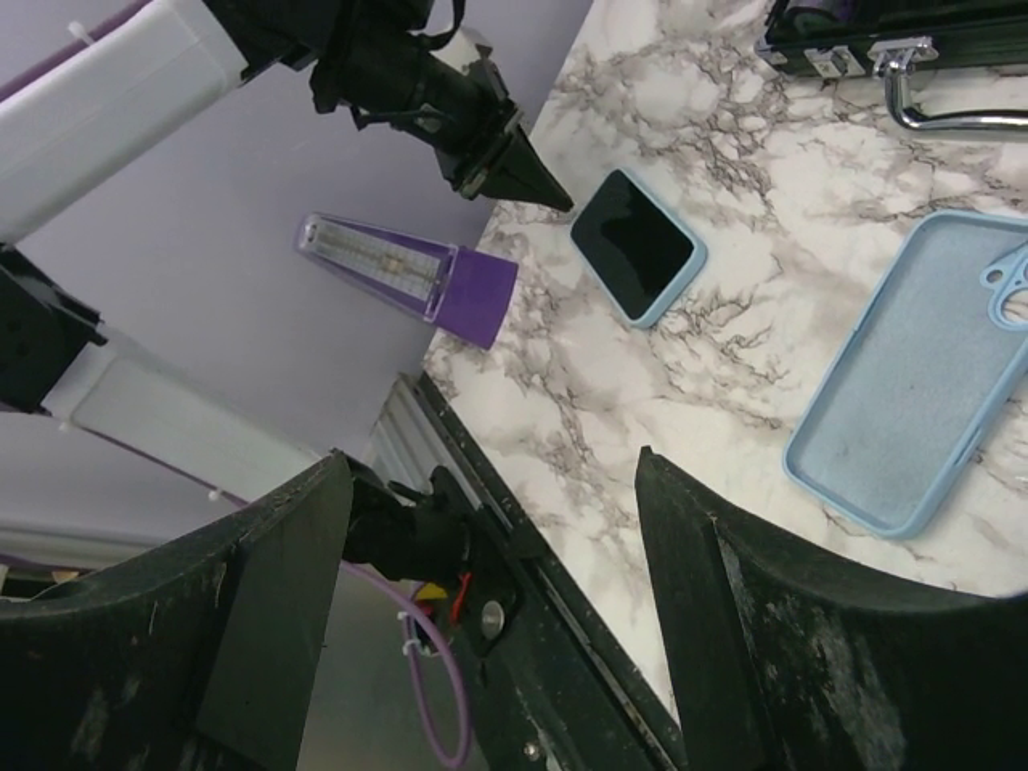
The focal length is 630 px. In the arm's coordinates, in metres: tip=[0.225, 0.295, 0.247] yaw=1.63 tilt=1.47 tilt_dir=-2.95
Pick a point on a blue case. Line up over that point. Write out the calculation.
Blue case: at (916, 389)
Going straight down, the gripper lands at: (921, 595)
Gap right in the picture ≈ 0.029 m
Gap up in the picture ≈ 0.088 m
Picture right, in the arm's axes = (cos(yaw), sin(yaw)) = (cos(1.63), sin(1.63)) = (-0.059, 0.998)
Picture up, in the arm's axes = (-sin(yaw), cos(yaw)) = (-0.998, -0.059)
Move = gap right × picture right + gap up × picture up = 0.029 × (-0.059, 0.998) + 0.088 × (-0.998, -0.059) = (-0.090, 0.024) m
Target = tip + move = (0.225, 0.295) + (-0.090, 0.024) = (0.135, 0.319) m
Distance to move = √((-0.090)² + 0.024²) = 0.093 m
Already lined up (within 0.02 m)? 0.093 ≥ 0.02, so no
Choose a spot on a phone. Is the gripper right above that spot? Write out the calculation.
Phone: at (644, 256)
Going straight down, the gripper lands at: (921, 595)
Gap right in the picture ≈ -0.101 m
Gap up in the picture ≈ 0.255 m
Picture right, in the arm's axes = (cos(yaw), sin(yaw)) = (cos(1.63), sin(1.63)) = (-0.059, 0.998)
Picture up, in the arm's axes = (-sin(yaw), cos(yaw)) = (-0.998, -0.059)
Move = gap right × picture right + gap up × picture up = -0.101 × (-0.059, 0.998) + 0.255 × (-0.998, -0.059) = (-0.249, -0.116) m
Target = tip + move = (0.225, 0.295) + (-0.249, -0.116) = (-0.024, 0.179) m
Distance to move = √((-0.249)² + (-0.116)²) = 0.275 m
Lined up (within 0.02 m)? 0.275 ≥ 0.02, so no
